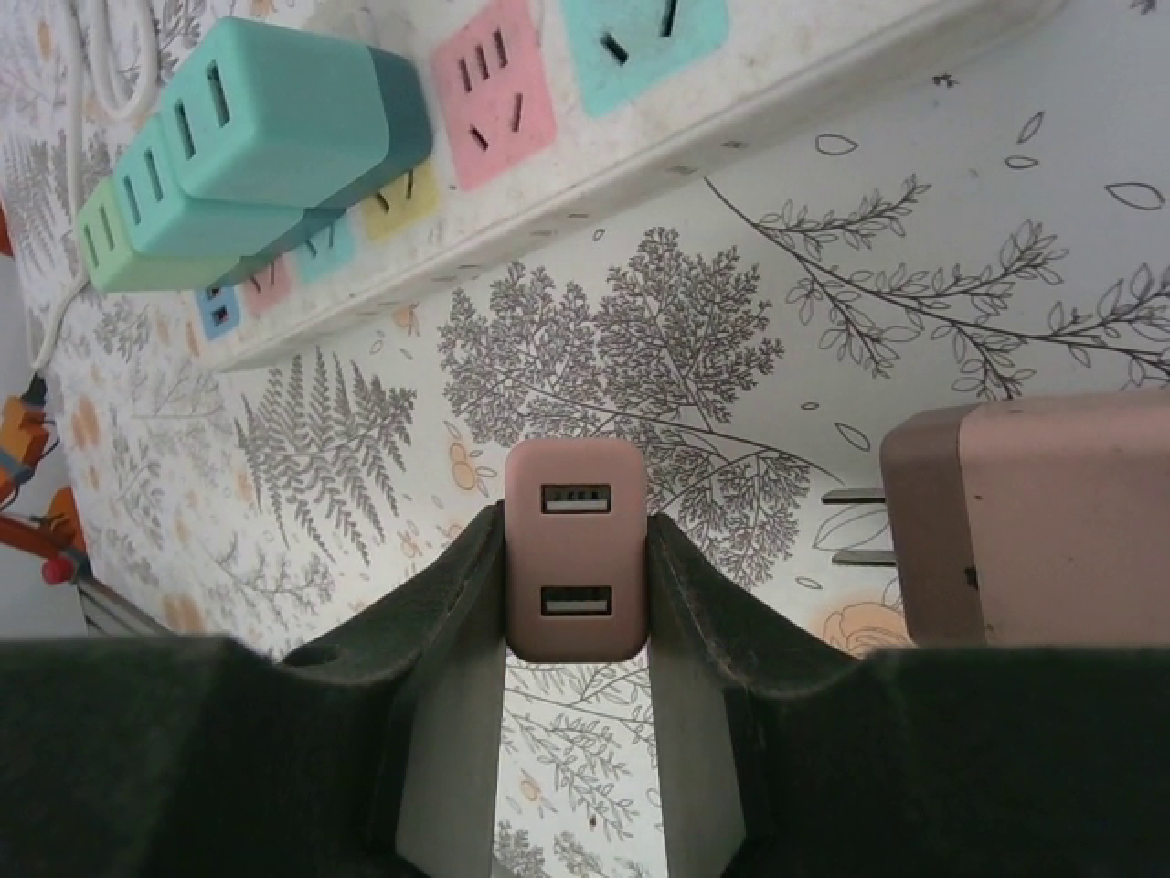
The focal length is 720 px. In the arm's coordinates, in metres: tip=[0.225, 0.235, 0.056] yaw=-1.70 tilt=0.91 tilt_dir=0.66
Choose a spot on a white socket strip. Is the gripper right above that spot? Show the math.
White socket strip: pixel (604, 128)
Going straight down, the gripper lands at: (701, 477)
Offset right in the image ≈ -0.005 m
Offset up in the image ≈ 0.078 m
Image right, in the arm's axes = (cos(yaw), sin(yaw)) = (cos(-1.70), sin(-1.70)) = (-0.129, -0.992)
Image up, in the arm's axes = (-sin(yaw), cos(yaw)) = (0.992, -0.129)
Move = offset right * image right + offset up * image up = -0.005 * (-0.129, -0.992) + 0.078 * (0.992, -0.129) = (0.078, -0.005) m
Target = tip + move = (0.225, 0.235) + (0.078, -0.005) = (0.303, 0.230) m
Length of the move = sqrt(0.078^2 + (-0.005)^2) = 0.078 m
Lined up (within 0.02 m)? 0.078 >= 0.02, so no
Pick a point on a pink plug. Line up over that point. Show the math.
Pink plug: pixel (574, 586)
Going straight down, the gripper lands at: (701, 477)
Offset right in the image ≈ 0.016 m (as if seen from straight overhead; perspective puts the point's pixel left of the landing spot)
Offset up in the image ≈ -0.001 m
Image right, in the arm's axes = (cos(yaw), sin(yaw)) = (cos(-1.70), sin(-1.70)) = (-0.129, -0.992)
Image up, in the arm's axes = (-sin(yaw), cos(yaw)) = (0.992, -0.129)
Move = offset right * image right + offset up * image up = 0.016 * (-0.129, -0.992) + (-0.001) * (0.992, -0.129) = (-0.003, -0.016) m
Target = tip + move = (0.225, 0.235) + (-0.003, -0.016) = (0.222, 0.219) m
Length of the move = sqrt((-0.003)^2 + (-0.016)^2) = 0.016 m
Lined up before moving (within 0.02 m)? 0.016 < 0.02, so yes
